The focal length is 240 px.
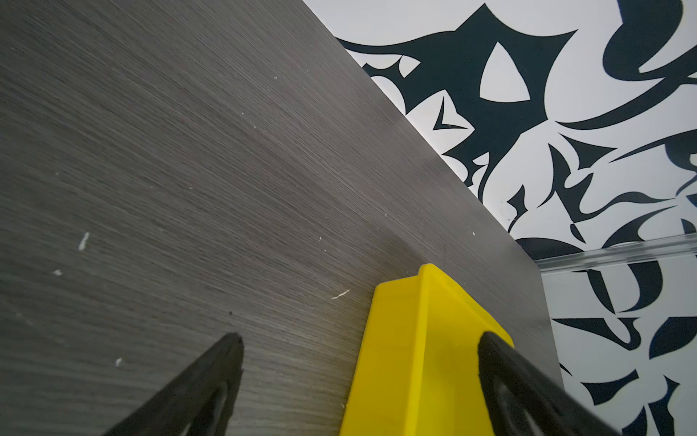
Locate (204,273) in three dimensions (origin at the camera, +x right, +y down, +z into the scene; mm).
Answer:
(-109, 43, 175)

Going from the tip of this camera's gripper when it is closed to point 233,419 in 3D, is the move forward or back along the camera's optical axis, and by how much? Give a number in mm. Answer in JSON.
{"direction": "forward", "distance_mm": 67}

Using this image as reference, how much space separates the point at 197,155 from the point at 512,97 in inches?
19.43

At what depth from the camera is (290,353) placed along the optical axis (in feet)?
0.65

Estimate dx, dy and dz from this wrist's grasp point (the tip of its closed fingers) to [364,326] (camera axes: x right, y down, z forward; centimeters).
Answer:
(1.1, 6.3, 16.0)

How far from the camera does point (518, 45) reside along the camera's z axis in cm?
37.9

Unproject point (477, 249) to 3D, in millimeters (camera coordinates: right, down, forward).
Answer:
(256, 78, 510)

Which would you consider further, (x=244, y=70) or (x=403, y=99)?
(x=403, y=99)

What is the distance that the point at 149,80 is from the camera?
191mm

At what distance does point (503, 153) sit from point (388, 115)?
27.1 centimetres

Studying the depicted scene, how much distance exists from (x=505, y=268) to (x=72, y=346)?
68.9 cm

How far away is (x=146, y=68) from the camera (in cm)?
19.2

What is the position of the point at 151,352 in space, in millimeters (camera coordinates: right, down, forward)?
(-122, 80, 146)

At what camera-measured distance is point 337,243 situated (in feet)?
0.87

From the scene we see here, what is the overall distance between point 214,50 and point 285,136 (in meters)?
0.10

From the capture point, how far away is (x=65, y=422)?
12.0cm

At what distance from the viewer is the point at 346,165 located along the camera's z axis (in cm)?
31.4

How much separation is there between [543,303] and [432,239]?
546 mm

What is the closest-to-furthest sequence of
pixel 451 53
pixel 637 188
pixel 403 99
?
pixel 451 53 → pixel 403 99 → pixel 637 188

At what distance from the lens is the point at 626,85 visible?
15.21 inches

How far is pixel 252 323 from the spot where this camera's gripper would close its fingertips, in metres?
0.12

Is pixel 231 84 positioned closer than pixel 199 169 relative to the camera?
No

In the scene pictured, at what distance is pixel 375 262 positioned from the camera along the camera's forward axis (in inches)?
11.59

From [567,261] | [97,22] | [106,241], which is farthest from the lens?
[567,261]

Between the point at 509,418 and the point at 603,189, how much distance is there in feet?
2.23

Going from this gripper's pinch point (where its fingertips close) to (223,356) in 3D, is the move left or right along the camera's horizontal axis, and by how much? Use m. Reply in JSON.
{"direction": "left", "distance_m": 0.043}
